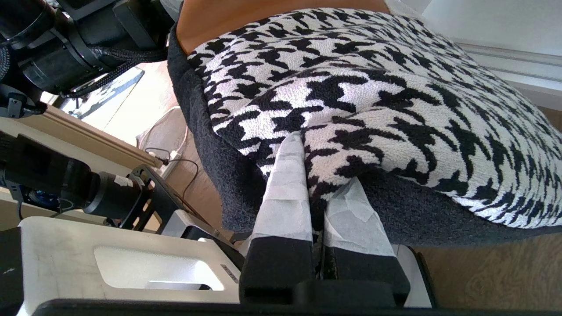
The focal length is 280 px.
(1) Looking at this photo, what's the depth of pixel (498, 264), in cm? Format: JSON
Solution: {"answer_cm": 59.8}
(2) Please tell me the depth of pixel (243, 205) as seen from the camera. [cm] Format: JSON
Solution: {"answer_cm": 16.7}
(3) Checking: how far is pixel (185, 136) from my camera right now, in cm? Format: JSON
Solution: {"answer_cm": 154.8}
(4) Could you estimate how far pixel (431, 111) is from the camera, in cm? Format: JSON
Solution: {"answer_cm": 14.5}
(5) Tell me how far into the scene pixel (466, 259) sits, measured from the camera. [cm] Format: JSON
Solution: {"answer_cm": 63.3}
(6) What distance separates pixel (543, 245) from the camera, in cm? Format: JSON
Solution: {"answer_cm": 58.8}
